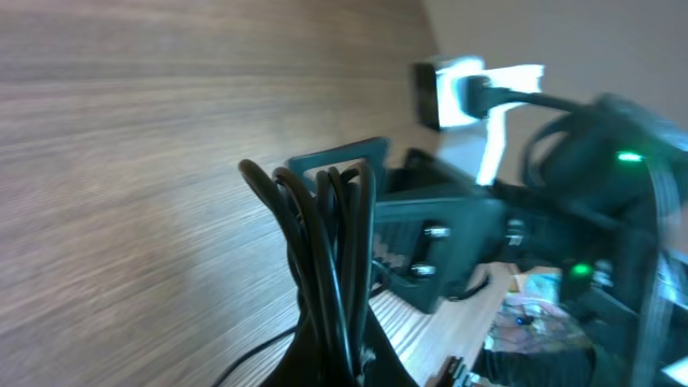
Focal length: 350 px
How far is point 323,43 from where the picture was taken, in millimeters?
Its depth is about 491 mm.
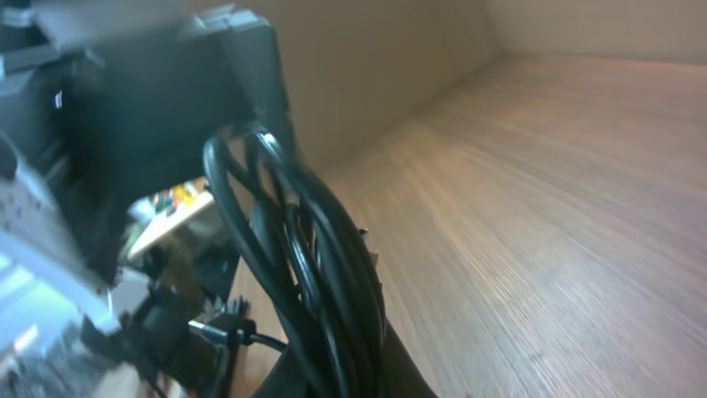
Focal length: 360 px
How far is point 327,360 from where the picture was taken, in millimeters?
Its depth is about 70 mm.
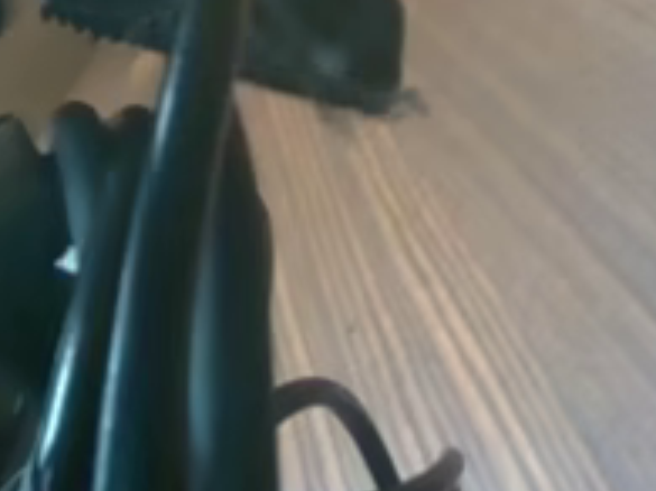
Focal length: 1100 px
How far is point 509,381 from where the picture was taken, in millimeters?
Its depth is about 368 mm.
